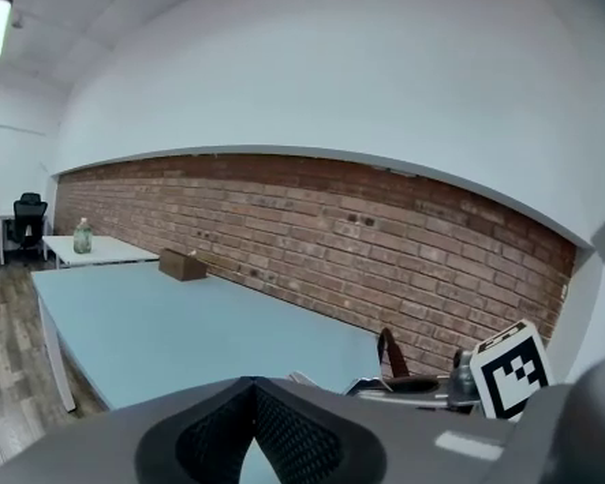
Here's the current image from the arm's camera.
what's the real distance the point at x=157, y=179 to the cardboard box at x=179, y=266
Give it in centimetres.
Approximately 80.7 cm.
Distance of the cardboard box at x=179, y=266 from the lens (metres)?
The cardboard box at x=179, y=266 sits about 0.777 m away.
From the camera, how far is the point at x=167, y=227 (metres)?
About 1.127 m from the camera.
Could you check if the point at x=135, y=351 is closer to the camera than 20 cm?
No
